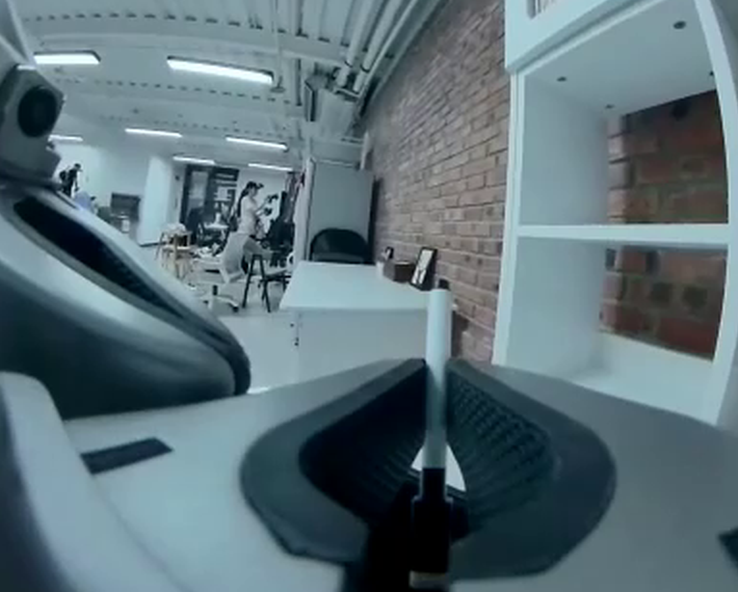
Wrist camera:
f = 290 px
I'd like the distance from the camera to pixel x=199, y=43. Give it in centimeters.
220
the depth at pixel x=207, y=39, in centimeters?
208
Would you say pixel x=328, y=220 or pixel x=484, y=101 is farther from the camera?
pixel x=328, y=220
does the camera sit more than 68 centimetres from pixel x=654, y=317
No
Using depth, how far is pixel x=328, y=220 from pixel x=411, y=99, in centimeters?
111
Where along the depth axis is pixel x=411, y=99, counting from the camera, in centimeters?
161
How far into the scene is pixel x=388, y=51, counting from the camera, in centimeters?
199
